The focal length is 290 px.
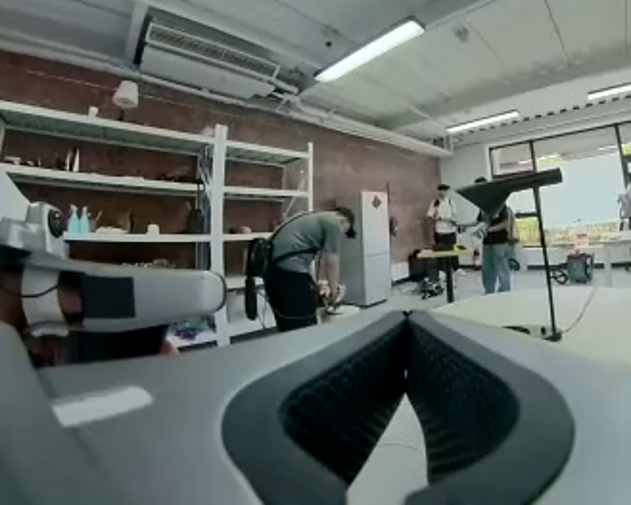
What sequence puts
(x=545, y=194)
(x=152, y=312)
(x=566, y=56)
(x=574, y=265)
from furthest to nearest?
(x=545, y=194) → (x=574, y=265) → (x=566, y=56) → (x=152, y=312)

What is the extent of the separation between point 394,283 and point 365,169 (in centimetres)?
177.0

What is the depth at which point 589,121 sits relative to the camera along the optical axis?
111.81 inches

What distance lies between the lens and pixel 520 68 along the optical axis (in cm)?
217.2

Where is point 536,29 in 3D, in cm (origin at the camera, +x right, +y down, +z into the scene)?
(184.6, -189.6, 151.8)

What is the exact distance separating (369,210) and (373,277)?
31.79 inches

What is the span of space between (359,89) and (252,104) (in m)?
1.312

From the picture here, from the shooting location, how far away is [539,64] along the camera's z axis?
2.025 m

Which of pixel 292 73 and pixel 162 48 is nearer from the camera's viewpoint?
pixel 162 48

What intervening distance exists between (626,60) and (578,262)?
8.450ft

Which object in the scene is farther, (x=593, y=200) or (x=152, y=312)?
(x=593, y=200)

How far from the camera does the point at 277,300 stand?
6.379ft

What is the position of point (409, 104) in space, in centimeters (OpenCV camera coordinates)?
(120.3, -197.7, 341.1)

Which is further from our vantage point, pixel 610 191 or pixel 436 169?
pixel 436 169

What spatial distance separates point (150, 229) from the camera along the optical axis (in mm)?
2308

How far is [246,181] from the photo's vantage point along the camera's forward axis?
3.192 metres

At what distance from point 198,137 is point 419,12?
2.076 m

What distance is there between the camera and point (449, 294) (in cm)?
287.4

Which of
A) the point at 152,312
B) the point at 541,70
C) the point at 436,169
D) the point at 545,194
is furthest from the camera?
the point at 436,169

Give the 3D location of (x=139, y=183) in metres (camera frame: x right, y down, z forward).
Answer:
(-1.410, -0.463, 2.233)

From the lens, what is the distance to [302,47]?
91.64 inches

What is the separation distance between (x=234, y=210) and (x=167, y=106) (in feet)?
4.073

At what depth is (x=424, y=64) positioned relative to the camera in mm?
2434
